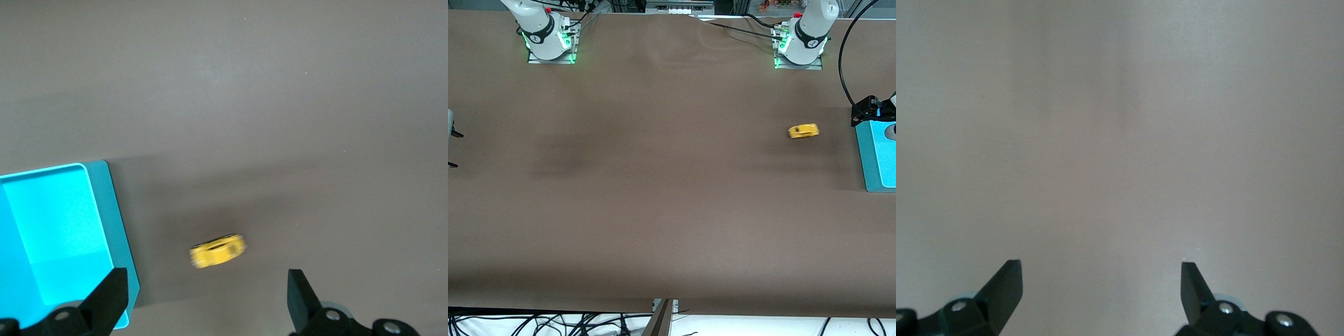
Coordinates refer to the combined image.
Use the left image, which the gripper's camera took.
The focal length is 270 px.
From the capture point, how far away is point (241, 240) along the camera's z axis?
1.919 feet

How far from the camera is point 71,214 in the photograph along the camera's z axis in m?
0.569

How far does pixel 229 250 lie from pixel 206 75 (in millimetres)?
341

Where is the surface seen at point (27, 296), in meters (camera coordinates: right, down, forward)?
(-0.424, 0.269, 0.575)

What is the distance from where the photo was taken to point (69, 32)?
502 mm

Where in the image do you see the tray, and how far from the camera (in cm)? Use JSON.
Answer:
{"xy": [63, 238], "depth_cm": 58.0}

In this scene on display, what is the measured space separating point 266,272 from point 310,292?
1.683 feet

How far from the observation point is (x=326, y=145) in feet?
1.804

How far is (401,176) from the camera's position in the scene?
0.565 metres

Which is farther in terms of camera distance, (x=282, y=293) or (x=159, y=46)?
(x=282, y=293)

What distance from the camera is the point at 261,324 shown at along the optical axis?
631 mm

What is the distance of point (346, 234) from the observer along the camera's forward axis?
0.588 meters

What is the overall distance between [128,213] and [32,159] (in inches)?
8.62

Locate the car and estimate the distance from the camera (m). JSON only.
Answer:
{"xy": [217, 250], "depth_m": 0.525}

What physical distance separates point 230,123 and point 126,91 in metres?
0.210

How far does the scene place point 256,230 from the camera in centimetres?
58.4

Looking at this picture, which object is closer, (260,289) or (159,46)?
(159,46)

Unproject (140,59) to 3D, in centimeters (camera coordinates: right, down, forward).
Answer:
(-16.3, -21.3, 51.3)
